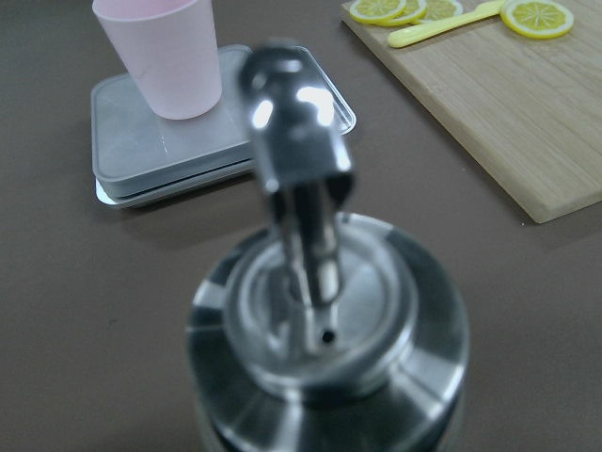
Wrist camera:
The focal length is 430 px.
**Question:** Along its longest axis, how long is the spout at x=304, y=167 (cm)?
**Answer:** 5.8

**Question:** Please tell me the depth of the cup at x=164, y=42 as seen from the camera. (Unit: cm)
**Answer:** 27.3

**Question:** Could a parallel gripper set to 4 centimetres close around the spout at x=304, y=167? Return a boolean.
**Answer:** True

